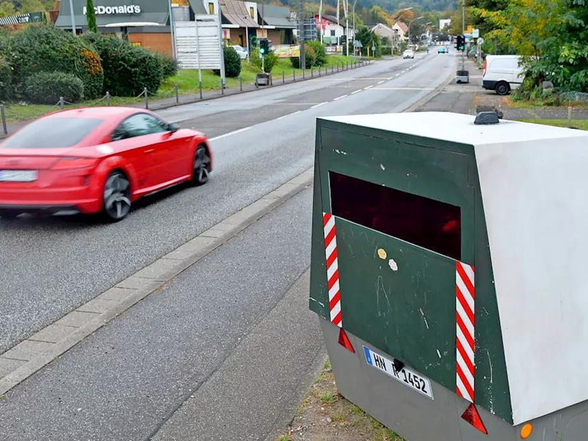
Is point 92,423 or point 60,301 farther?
point 60,301

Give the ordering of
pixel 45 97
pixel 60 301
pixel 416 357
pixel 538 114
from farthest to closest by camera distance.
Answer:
pixel 45 97
pixel 538 114
pixel 60 301
pixel 416 357

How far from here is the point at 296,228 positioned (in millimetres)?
9181

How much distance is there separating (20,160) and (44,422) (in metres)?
5.50

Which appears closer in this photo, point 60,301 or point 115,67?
point 60,301

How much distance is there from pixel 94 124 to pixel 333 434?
715cm

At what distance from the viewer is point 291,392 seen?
4.69 metres

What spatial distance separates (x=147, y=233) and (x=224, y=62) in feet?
127

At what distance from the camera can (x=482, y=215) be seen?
2900 mm

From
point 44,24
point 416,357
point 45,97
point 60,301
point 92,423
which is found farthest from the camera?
point 44,24

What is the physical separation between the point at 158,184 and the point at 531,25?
20934 millimetres

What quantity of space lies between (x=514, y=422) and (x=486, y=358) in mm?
293

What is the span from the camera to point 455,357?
10.6 feet

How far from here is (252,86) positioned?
46.1 metres

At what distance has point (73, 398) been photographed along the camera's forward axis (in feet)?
15.5

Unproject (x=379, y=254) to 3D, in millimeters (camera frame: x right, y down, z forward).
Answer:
(447, 176, 3596)

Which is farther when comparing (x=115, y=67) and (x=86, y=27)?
(x=86, y=27)

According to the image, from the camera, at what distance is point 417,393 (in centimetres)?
364

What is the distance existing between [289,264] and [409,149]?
4466 millimetres

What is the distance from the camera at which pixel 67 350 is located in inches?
218

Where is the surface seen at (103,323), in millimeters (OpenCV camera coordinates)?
(-1641, 886, 6056)

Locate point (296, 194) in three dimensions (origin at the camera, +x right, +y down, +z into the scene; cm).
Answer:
(4, -42, 1129)

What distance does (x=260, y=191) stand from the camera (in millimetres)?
11556
